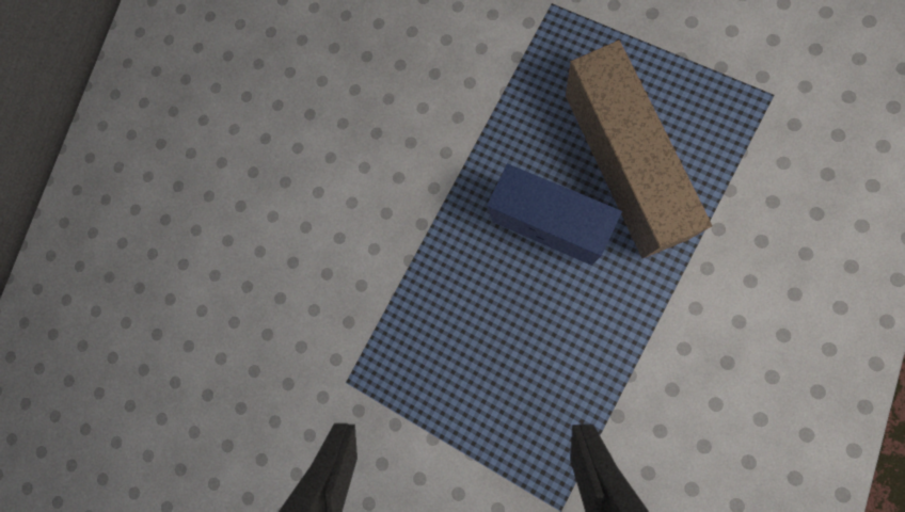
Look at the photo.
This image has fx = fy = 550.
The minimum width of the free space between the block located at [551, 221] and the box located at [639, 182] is 1.3 centimetres.
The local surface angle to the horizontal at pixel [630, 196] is 89°.
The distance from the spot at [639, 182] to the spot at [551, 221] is 7.0 centimetres.
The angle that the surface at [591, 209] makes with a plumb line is 90°.
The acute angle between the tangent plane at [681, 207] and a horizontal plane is 0°.
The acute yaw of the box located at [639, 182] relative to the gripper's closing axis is 68°.
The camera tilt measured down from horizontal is 79°.
